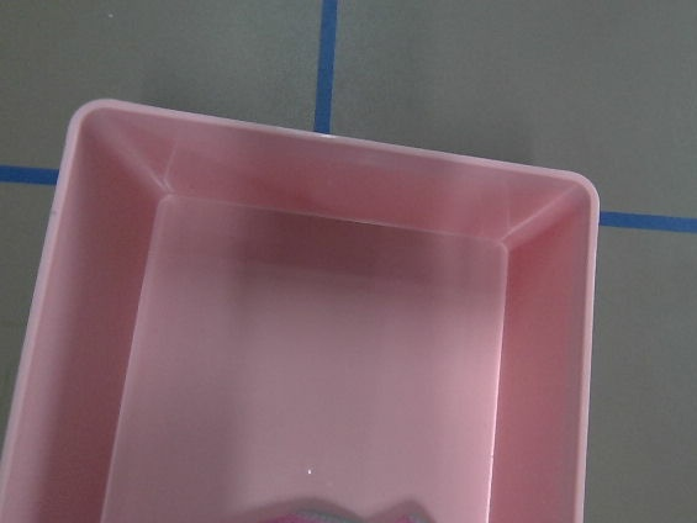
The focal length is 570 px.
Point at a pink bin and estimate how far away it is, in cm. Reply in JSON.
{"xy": [548, 321], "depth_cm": 30.7}
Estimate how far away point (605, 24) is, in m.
0.407
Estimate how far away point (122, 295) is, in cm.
31.7
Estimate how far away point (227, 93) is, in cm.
36.4
